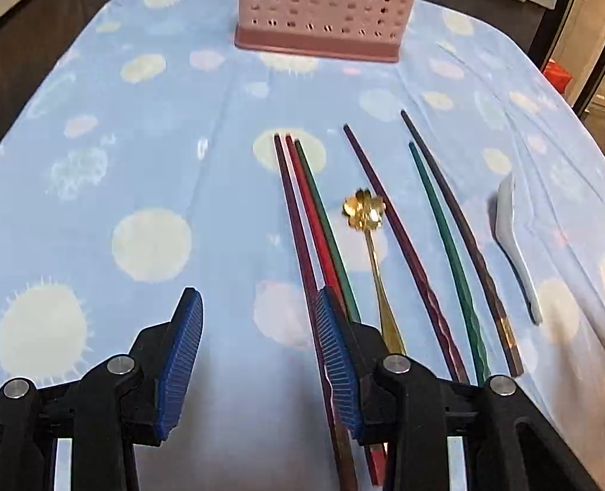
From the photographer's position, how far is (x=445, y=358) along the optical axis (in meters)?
0.192

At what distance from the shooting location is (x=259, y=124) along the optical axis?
270 millimetres

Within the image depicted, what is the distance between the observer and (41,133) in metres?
0.233

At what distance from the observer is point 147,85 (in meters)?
0.280

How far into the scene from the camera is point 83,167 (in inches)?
8.74

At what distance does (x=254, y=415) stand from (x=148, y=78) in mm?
290

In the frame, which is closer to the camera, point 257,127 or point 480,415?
point 480,415

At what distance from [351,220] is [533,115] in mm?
316

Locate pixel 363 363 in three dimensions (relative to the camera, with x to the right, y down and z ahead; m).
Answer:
(0.016, 0.030, 0.088)

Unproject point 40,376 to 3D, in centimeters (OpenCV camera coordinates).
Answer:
(-13.5, 7.6, 14.7)

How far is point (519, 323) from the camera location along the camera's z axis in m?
0.211

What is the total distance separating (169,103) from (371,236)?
0.194 m

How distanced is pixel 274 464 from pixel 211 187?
17.1 centimetres

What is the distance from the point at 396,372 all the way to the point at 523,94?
46.9 cm

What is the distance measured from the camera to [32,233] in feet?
0.618

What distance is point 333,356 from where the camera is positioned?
0.101m

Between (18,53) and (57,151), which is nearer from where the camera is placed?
(57,151)

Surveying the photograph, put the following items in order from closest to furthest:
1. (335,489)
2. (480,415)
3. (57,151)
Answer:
1. (480,415)
2. (335,489)
3. (57,151)

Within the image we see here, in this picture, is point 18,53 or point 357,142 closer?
point 357,142

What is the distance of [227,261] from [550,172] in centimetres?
32.5

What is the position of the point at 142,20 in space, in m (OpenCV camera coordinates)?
(-0.191, -0.272, 0.349)

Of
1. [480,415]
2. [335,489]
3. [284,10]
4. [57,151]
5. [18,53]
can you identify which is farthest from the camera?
[18,53]

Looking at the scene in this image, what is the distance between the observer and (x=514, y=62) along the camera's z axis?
448mm
